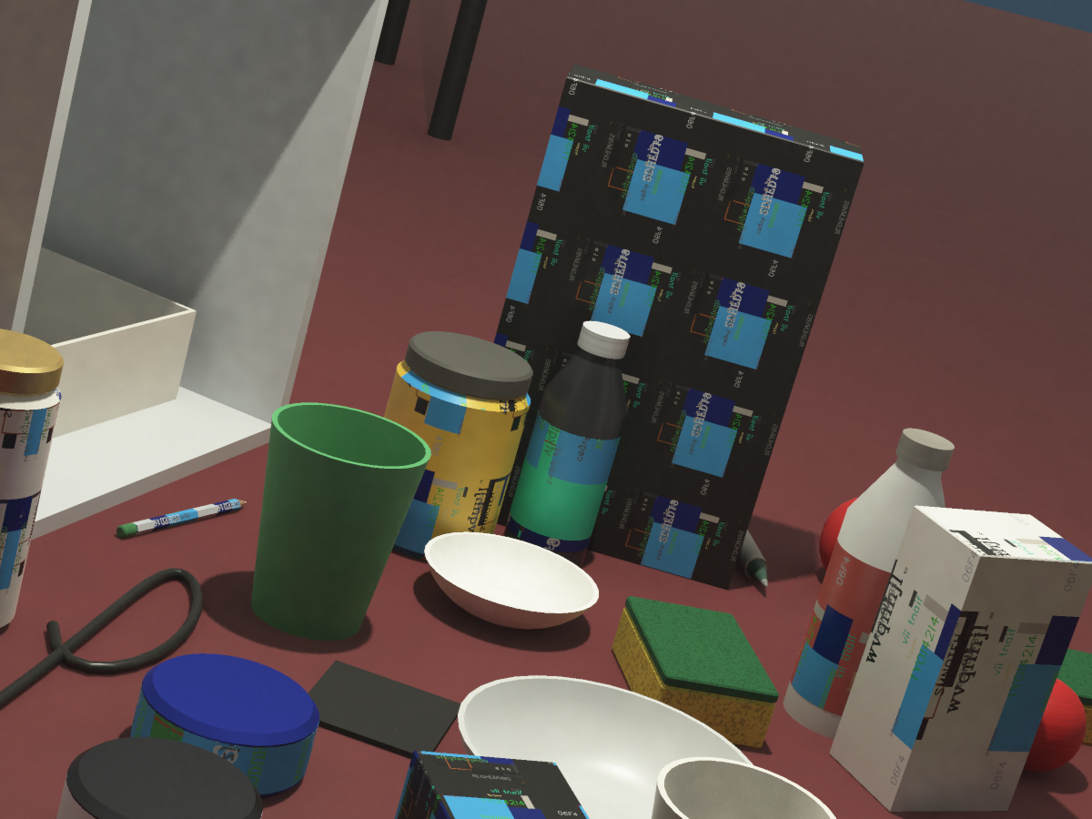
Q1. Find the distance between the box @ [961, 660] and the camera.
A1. 1.20 meters

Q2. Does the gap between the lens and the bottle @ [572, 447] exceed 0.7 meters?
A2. yes

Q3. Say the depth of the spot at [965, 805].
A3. 1.24 meters

